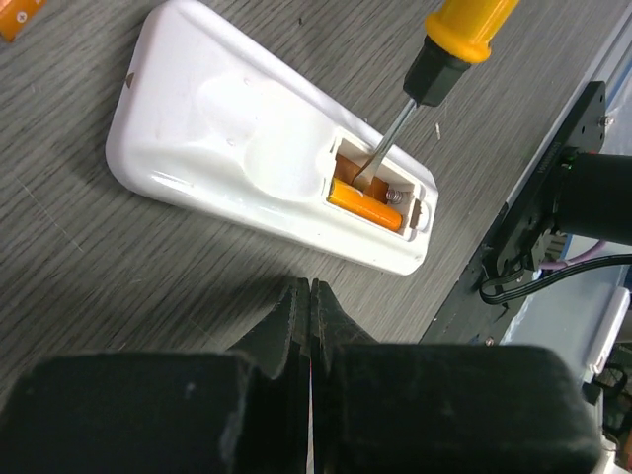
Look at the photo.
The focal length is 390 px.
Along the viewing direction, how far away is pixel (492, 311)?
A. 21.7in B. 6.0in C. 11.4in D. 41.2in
C.
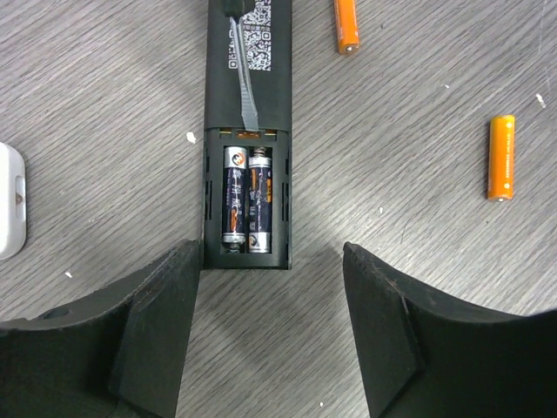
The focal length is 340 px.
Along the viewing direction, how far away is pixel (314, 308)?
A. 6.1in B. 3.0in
A.
